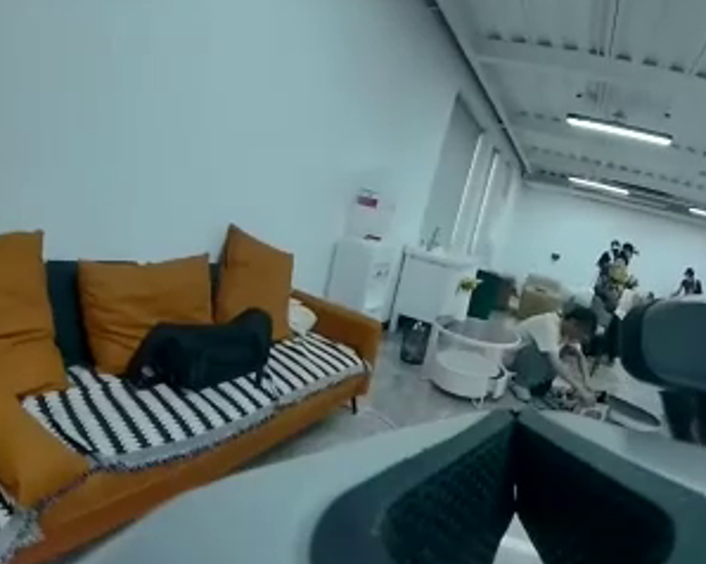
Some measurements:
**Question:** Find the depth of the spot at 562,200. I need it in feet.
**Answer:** 16.4 ft.

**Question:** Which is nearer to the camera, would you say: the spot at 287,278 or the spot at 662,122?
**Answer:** The spot at 287,278.

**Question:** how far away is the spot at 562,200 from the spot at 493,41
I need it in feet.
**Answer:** 11.0 ft.

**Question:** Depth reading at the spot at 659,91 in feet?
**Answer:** 6.5 ft.

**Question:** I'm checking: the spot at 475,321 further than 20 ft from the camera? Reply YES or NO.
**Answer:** NO.

